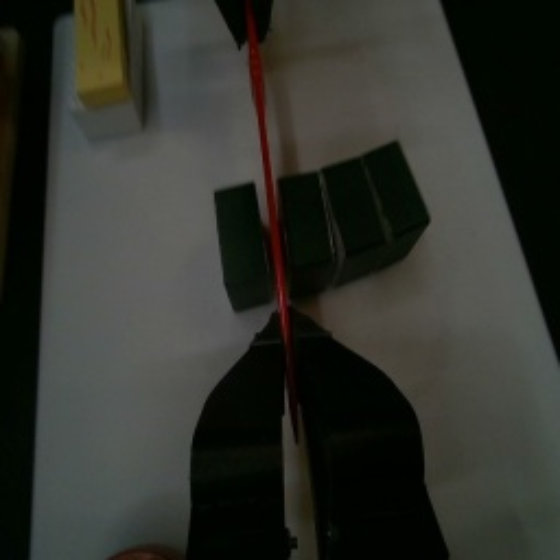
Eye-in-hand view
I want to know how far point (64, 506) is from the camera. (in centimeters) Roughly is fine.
18 cm
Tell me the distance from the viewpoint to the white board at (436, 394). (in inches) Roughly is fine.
8 in
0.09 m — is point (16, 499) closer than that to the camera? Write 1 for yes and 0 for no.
0
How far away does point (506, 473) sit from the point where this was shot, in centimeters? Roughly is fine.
19 cm
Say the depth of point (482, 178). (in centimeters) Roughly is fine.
22 cm
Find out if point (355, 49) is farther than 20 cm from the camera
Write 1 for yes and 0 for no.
1
